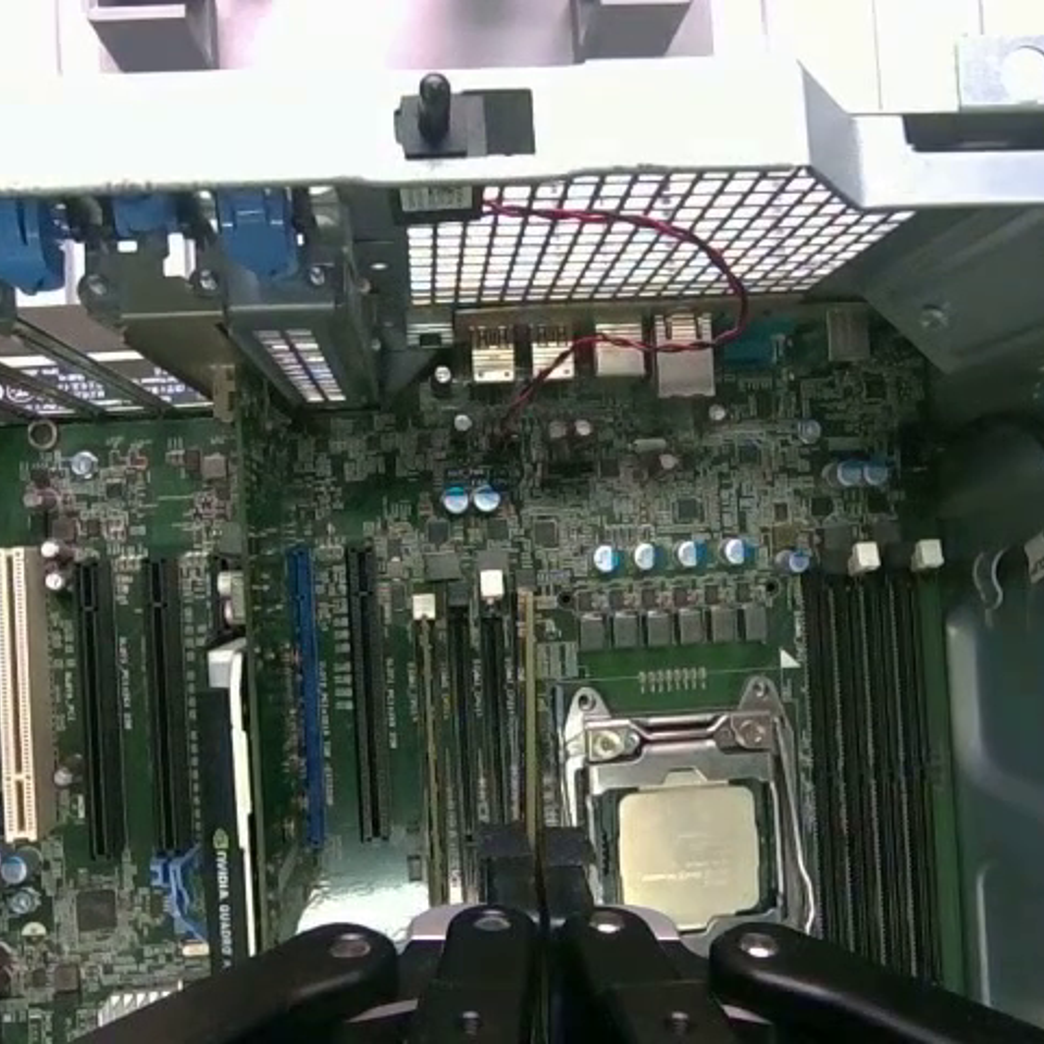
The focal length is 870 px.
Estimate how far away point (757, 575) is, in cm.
27.6
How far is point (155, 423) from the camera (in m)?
0.267
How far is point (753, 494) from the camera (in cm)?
27.7
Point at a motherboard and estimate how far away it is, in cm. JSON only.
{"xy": [655, 523], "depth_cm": 27.4}
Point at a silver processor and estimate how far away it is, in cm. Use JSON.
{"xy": [690, 847], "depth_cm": 26.5}
